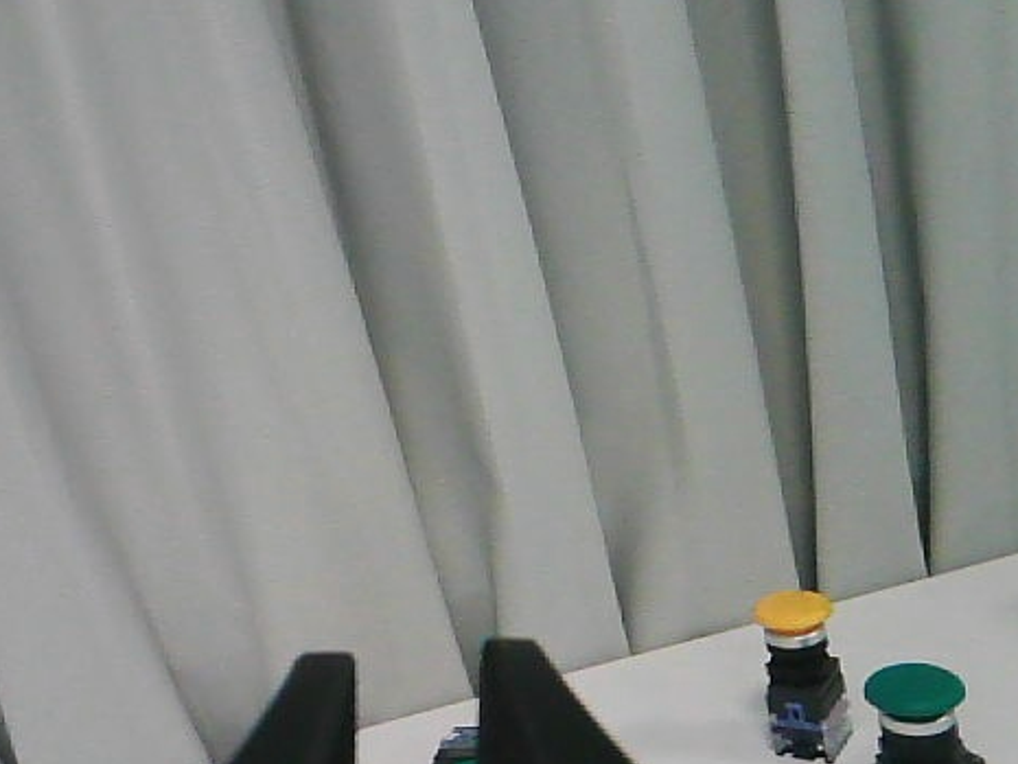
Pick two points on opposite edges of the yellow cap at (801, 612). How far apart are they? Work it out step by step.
Actual size ≈ 3.5 cm
Opposite edges: (756, 612), (830, 612)
Apparent size = 830 − 756 = 74 px
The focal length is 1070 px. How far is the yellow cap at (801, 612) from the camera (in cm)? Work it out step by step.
Distance from the camera = focal length × actual size / apparent size = 1070 × 3.5 / 74 = 50.6 cm
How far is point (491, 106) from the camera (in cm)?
58.6
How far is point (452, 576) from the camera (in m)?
0.69
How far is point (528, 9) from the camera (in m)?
0.60
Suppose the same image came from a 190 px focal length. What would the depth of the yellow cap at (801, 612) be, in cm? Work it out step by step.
Distance from the camera = focal length × actual size / apparent size = 190 × 3.5 / 74 = 9.0 cm
